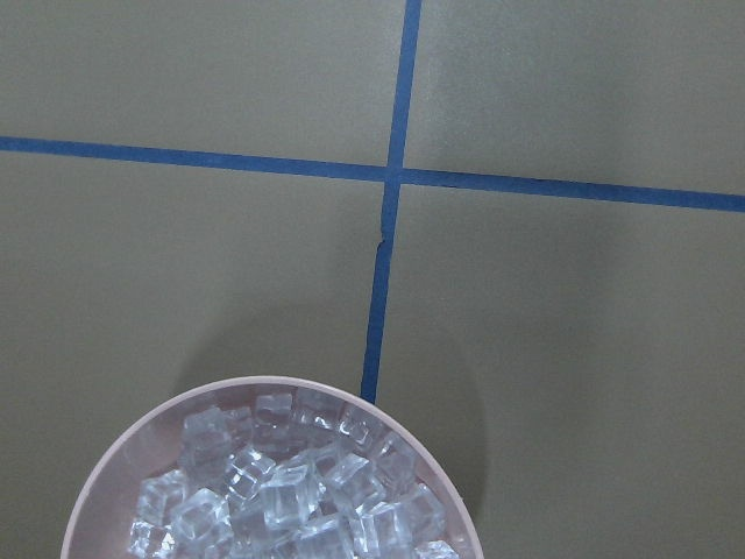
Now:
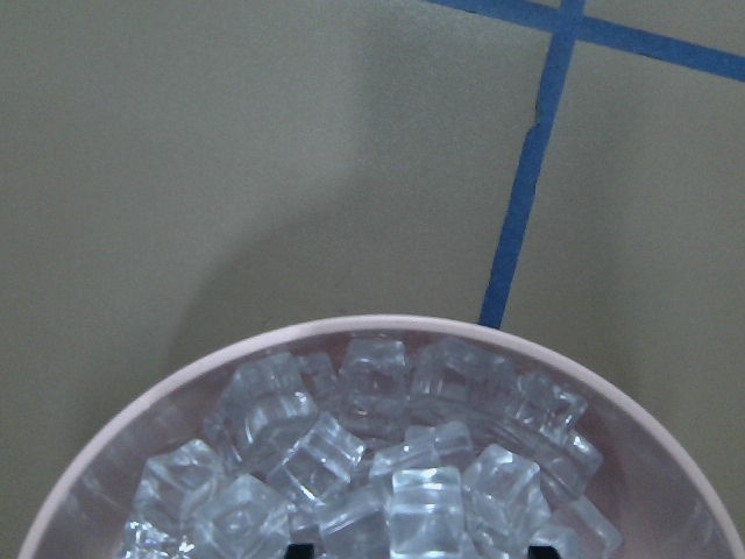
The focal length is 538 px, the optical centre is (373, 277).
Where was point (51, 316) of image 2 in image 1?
[92, 403]
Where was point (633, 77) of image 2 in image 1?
[441, 201]
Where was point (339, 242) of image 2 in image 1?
[265, 333]
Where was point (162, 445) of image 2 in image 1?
[152, 470]
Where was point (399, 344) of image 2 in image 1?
[288, 396]
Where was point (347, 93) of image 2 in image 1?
[260, 238]
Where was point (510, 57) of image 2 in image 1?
[359, 201]
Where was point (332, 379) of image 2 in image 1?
[251, 421]
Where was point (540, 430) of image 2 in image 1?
[365, 438]
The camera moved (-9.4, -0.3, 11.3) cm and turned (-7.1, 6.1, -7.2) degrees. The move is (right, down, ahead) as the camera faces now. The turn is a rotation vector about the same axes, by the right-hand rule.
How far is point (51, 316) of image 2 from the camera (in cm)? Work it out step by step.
Match in image 1: (92, 403)
Lens distortion: small
Corrected for the turn = (92, 403) rotated by (7.1, -6.1, 7.2) degrees = (10, 299)
Parallax in x = 10 − 51 = -41 px
Pixels from centre = 10 − 373 = -363 px
Depth = (focal length × move right − pixels from centre × move ahead) / parallax = (538 × (-9.4) − (-363) × 11.3) / (-41) = (-5057.2 − (-4101.9)) / (-41) = -955.3 / (-41) = 23.3 cm
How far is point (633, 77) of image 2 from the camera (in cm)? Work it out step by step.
Match in image 1: (441, 201)
Lens distortion: small
Corrected for the turn = (441, 201) rotated by (7.1, -6.1, 7.2) degrees = (398, 138)
Parallax in x = 398 − 633 = -235 px
Pixels from centre = 398 − 373 = 25 px
Depth = (focal length × move right − pixels from centre × move ahead) / parallax = (538 × (-9.4) − 25 × 11.3) / (-235) = (-5057.2 − 282.5) / (-235) = -5339.7 / (-235) = 22.7 cm
